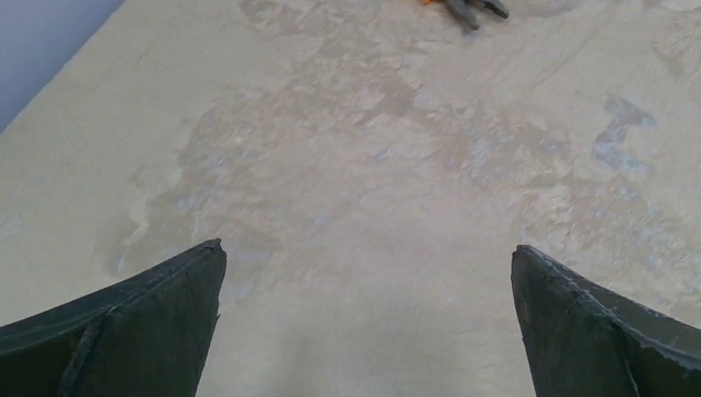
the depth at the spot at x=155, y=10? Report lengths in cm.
33.8
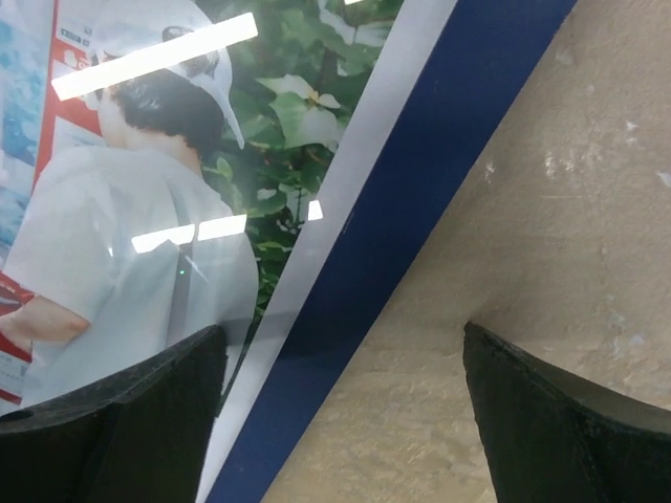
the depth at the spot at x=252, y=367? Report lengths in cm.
17.2
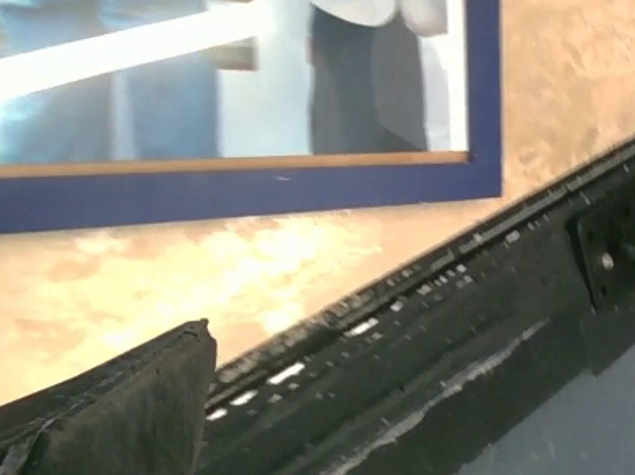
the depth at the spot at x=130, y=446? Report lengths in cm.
11.6
